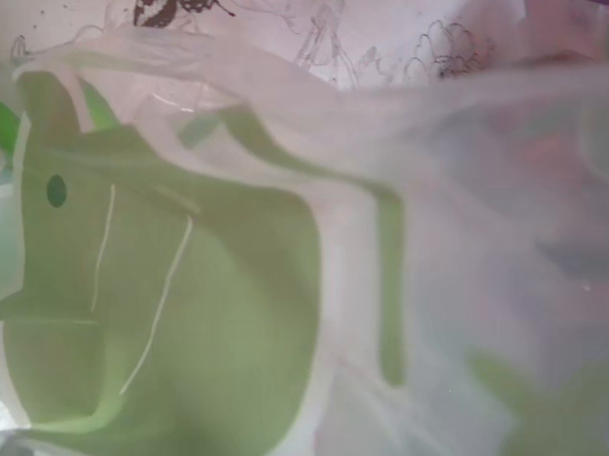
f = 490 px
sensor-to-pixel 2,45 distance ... 0.18 m.
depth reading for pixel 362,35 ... 0.36 m.
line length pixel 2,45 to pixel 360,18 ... 0.25 m.
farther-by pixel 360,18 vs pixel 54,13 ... 0.16 m.
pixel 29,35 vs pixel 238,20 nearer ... Pixel 29,35.
